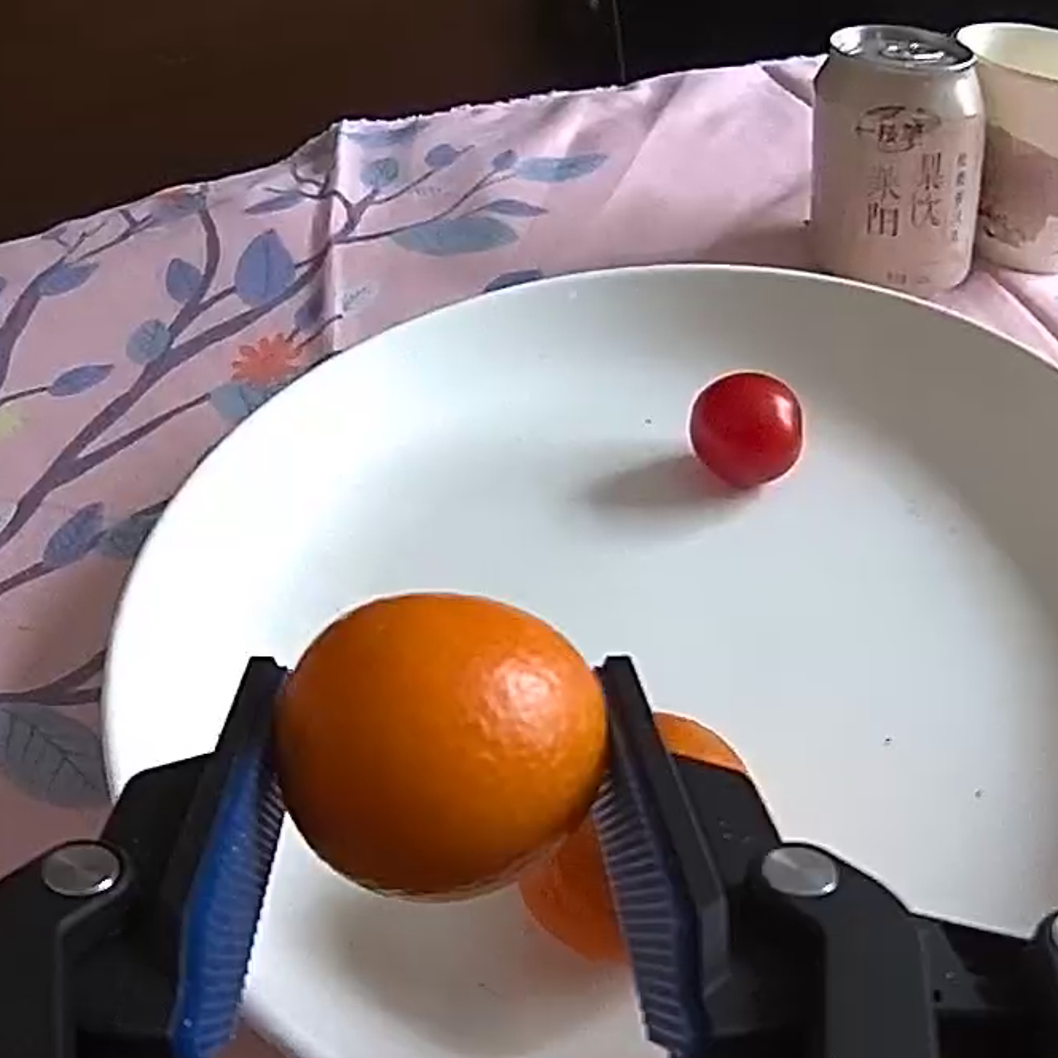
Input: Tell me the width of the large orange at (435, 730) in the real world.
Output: 3.5 centimetres.
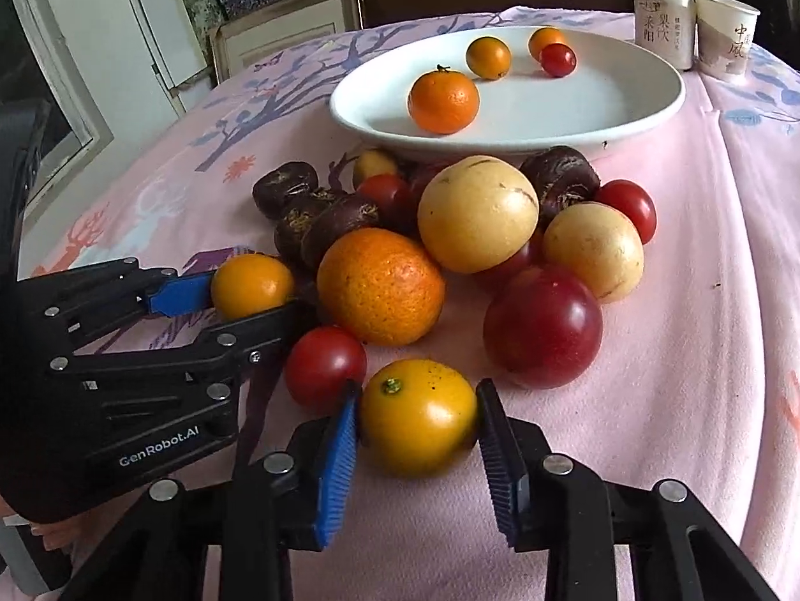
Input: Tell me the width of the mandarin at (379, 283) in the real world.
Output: 4.5 centimetres.
